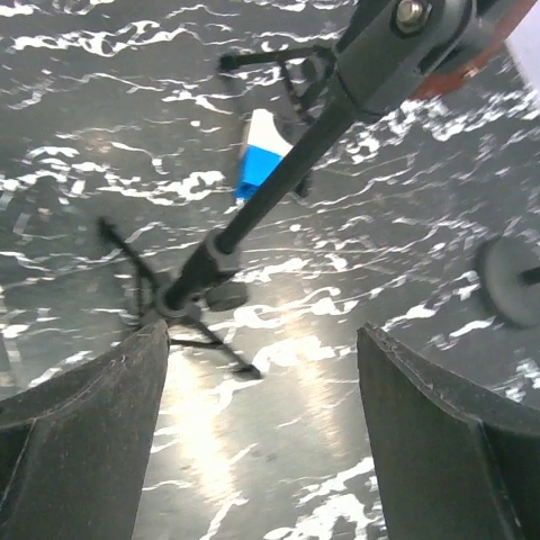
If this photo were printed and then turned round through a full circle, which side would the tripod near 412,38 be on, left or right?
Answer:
right
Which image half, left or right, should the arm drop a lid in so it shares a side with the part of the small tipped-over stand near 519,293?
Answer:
right
